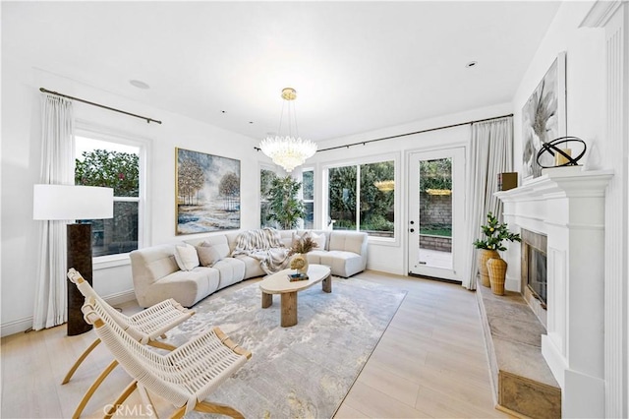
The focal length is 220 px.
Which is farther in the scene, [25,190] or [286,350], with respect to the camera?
[25,190]

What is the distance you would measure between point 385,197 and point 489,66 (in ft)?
8.72

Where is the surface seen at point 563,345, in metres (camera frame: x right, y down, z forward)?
(1.53, 0.84, 1.35)

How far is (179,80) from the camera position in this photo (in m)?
2.78

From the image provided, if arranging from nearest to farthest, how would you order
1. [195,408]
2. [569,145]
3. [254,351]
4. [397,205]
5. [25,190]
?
[195,408]
[569,145]
[254,351]
[25,190]
[397,205]

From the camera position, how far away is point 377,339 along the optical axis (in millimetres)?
2250

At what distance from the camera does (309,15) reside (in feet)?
5.92

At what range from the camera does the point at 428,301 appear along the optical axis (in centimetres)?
316

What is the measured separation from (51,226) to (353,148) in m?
4.92

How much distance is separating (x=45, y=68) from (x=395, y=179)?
523cm

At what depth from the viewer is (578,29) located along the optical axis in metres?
1.53

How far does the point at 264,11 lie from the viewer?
1.77 m

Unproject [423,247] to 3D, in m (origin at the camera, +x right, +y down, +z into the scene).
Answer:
(2.09, 0.73, 4.24)

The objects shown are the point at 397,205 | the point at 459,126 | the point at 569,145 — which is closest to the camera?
the point at 569,145

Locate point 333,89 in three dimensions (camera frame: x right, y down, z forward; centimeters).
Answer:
(26, -165, 303)

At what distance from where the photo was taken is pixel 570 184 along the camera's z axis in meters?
1.24

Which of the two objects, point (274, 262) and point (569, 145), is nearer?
point (569, 145)

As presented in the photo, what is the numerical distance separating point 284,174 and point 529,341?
5448 mm

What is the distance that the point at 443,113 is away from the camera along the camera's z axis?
383 cm

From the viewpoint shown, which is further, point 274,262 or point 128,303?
point 274,262

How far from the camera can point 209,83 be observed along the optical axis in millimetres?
2846

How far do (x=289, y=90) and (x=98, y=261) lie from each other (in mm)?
3480

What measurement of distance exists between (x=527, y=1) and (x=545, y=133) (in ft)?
3.53
